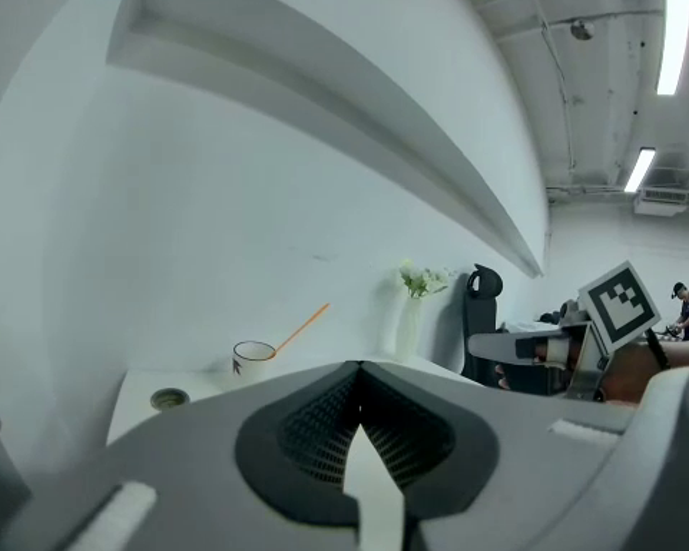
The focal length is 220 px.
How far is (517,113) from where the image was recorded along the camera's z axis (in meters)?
1.28

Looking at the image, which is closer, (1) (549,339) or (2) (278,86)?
(1) (549,339)

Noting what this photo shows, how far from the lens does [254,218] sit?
1.386ft

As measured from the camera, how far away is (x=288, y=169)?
1.461 feet

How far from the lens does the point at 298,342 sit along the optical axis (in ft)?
1.74

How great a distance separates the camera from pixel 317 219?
51.0 centimetres

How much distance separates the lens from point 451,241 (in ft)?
3.09

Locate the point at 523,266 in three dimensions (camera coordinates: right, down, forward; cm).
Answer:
(240.8, -7.2, 238.5)

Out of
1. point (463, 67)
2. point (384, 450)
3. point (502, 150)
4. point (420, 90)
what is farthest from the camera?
point (502, 150)

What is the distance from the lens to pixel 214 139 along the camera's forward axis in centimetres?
34.2

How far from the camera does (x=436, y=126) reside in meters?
0.51

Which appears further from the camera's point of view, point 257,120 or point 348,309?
point 348,309

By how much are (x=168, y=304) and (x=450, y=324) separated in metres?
1.15

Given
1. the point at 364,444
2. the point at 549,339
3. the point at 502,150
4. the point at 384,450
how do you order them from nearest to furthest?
the point at 384,450 → the point at 549,339 → the point at 364,444 → the point at 502,150

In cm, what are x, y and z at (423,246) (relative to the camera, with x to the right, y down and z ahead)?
(30.4, -10.9, 79.5)

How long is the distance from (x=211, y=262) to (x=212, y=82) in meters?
0.37

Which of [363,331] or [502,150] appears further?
[502,150]

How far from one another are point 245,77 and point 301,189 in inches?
11.34

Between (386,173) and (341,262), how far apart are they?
0.32 meters

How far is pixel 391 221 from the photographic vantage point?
26.34 inches

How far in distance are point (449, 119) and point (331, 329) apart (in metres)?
0.74

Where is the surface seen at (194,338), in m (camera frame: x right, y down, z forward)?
(-0.300, 0.130, 0.384)

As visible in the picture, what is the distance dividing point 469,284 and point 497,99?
1164 millimetres
